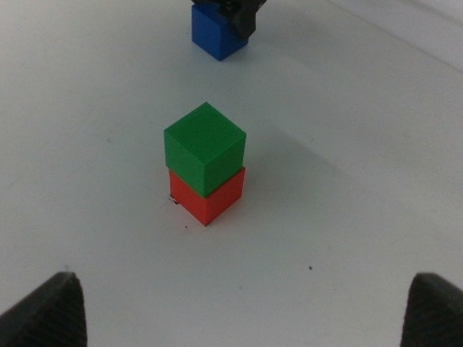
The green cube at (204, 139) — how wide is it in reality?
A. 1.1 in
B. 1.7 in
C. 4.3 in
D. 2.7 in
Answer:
D.
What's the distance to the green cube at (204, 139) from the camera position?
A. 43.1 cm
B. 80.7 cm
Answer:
A.
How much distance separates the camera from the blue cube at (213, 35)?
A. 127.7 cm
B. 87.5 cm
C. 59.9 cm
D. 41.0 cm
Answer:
C.
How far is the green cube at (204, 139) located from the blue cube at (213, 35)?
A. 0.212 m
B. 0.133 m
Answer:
A.
